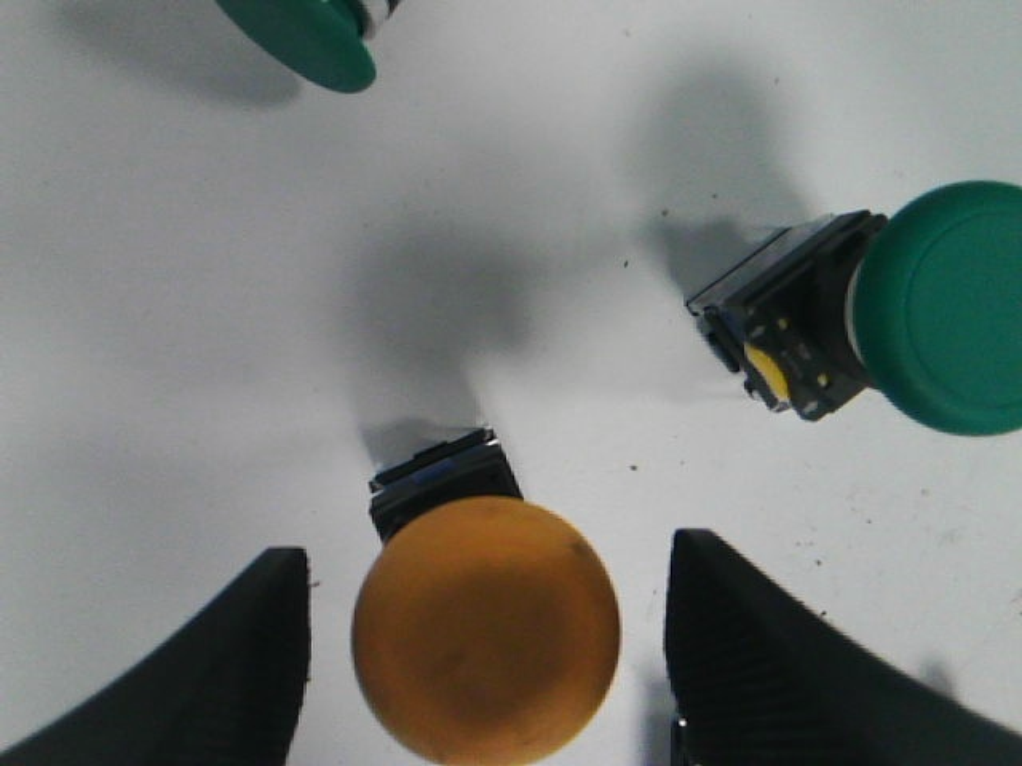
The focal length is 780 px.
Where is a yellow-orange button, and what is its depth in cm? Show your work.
Location: (484, 629)
Edge pixels: (352, 630), (620, 630)
Size in the image = 620 - 352 = 268 px
Physical size: about 3.8 cm
Depth = focal length * physical size / size in the image = 780 * 3.8 / 268 = 11.1 cm
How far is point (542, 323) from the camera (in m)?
0.188
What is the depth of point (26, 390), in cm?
18.1
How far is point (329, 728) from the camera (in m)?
0.192
